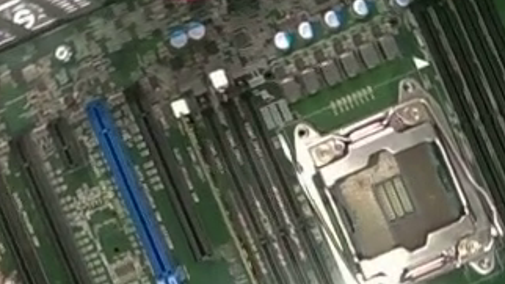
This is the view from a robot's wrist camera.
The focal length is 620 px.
Input: What's the CPU socket's width?
Output: approx. 7.7cm
